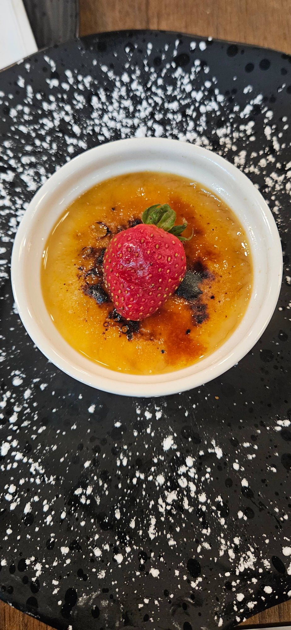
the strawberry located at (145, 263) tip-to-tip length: 3.9 centimeters.
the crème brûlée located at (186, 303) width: 7.6 centimeters.
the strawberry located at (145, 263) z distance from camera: 13.2 centimeters.
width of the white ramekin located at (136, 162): 9.7 centimeters.
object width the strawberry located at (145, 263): 2.7 centimeters.
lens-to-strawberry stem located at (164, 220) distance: 14.0 centimeters.
